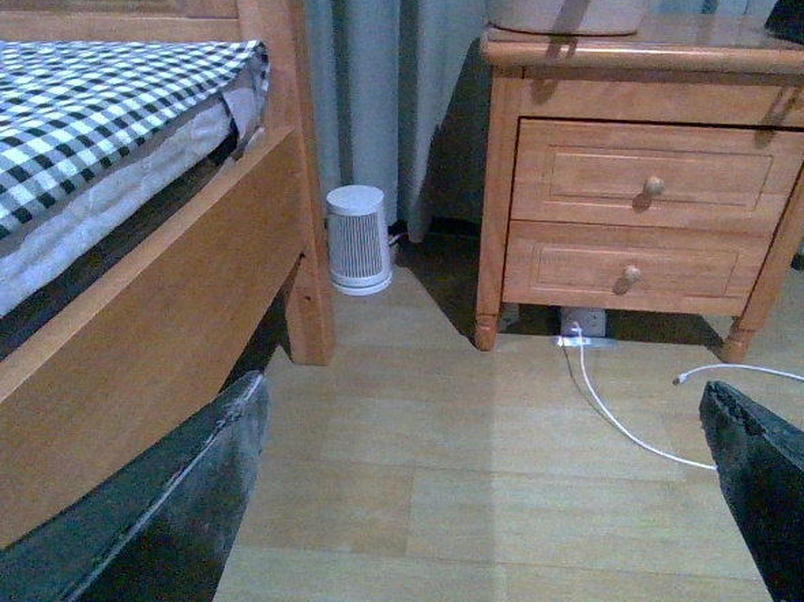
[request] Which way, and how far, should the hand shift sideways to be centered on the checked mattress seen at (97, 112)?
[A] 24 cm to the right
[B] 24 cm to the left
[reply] B
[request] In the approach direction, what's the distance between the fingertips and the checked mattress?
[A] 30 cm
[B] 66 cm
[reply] A
